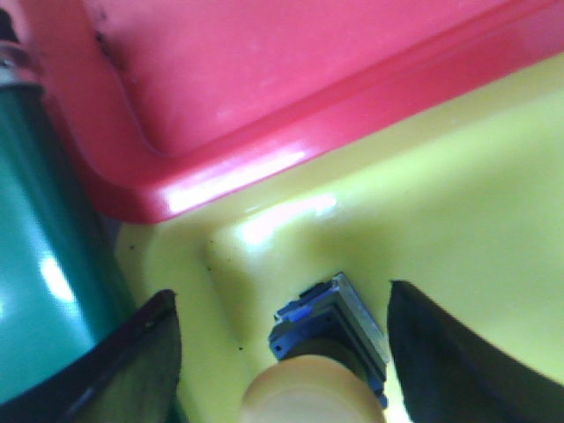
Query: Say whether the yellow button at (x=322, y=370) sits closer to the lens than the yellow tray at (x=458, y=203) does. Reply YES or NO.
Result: YES.
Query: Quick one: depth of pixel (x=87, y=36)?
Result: ~0.166 m.
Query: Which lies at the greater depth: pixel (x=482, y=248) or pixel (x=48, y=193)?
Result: Pixel (x=482, y=248).
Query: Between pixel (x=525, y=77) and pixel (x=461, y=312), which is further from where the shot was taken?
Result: Pixel (x=461, y=312).
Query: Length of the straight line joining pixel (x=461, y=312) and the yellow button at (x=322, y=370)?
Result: ~0.089 m.
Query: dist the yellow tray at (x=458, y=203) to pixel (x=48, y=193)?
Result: ~0.139 m.
